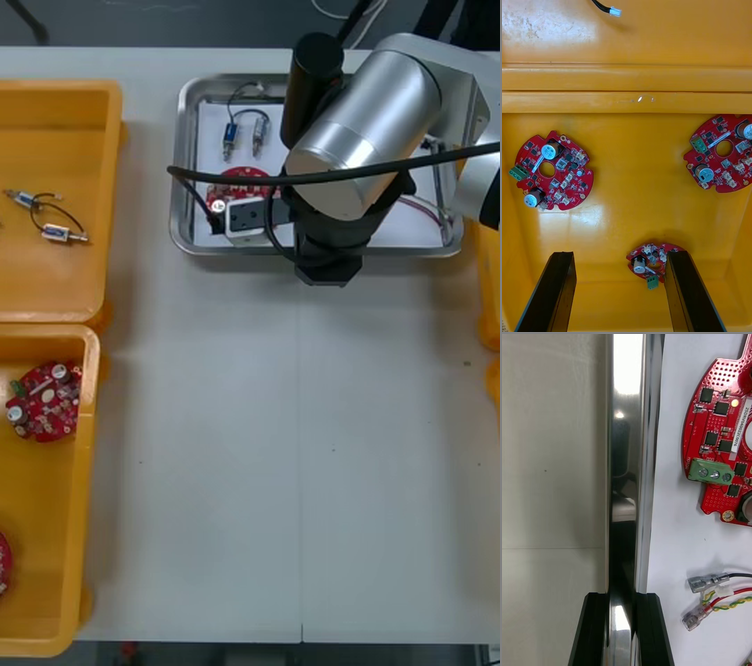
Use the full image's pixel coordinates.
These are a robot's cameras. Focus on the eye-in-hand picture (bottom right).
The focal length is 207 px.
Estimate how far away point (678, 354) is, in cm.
9.6
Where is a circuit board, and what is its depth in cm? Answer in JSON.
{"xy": [721, 438], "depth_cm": 10.4}
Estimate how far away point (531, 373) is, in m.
0.09
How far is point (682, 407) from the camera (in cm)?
10.5
